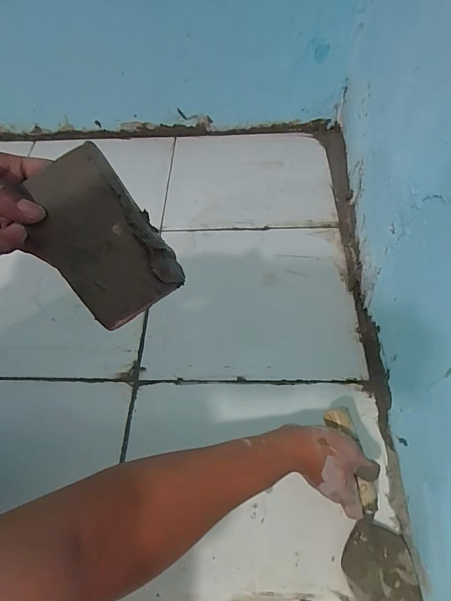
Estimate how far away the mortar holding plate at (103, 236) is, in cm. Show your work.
Edge pixels: (39, 171), (144, 311)
Real size ≈ 12.6 cm
Size in pixels = √((144 - 39)² + (311 - 171)²) = 175 px
Focal length ≈ 360 px
Depth = focal length × real size / size in pixels = 360 × 12.6 / 175 = 25.9 cm
